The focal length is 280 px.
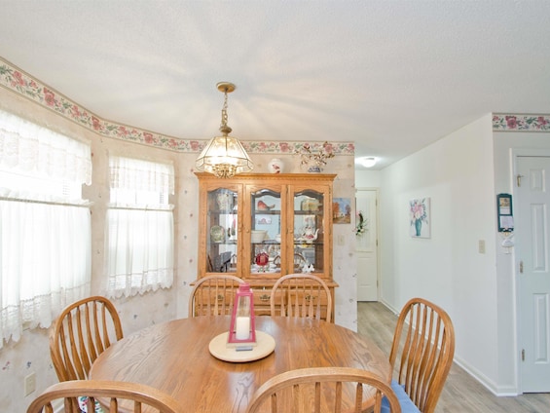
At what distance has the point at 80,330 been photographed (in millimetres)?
1373

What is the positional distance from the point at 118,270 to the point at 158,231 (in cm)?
51

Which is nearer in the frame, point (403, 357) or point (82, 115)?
point (403, 357)

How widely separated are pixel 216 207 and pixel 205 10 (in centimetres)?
198

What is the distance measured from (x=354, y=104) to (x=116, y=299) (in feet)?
8.86

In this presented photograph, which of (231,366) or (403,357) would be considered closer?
(231,366)

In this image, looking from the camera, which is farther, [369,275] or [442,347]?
[369,275]

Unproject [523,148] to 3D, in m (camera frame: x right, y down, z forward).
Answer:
(2.10, -0.49, 2.35)

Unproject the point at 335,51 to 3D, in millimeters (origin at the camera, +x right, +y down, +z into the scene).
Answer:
(329, -842, 1532)

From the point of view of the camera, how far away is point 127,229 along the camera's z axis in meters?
2.72

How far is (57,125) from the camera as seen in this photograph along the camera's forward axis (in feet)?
7.00

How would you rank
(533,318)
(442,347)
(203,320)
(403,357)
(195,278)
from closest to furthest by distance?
1. (442,347)
2. (403,357)
3. (203,320)
4. (533,318)
5. (195,278)

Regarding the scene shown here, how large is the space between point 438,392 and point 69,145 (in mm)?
2774

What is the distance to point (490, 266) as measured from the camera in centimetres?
237

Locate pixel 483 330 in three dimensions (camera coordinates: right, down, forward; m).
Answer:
(1.82, 1.08, 2.44)

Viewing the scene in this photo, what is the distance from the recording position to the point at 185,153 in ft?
10.6

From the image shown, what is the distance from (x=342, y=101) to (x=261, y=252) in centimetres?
165

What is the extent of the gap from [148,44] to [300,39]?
794 millimetres

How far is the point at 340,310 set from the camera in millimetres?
3158

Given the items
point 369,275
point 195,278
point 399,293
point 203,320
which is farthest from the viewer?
point 369,275

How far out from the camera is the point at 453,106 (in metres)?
2.23

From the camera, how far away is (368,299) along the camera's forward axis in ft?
16.0

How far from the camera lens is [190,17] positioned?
1303 mm
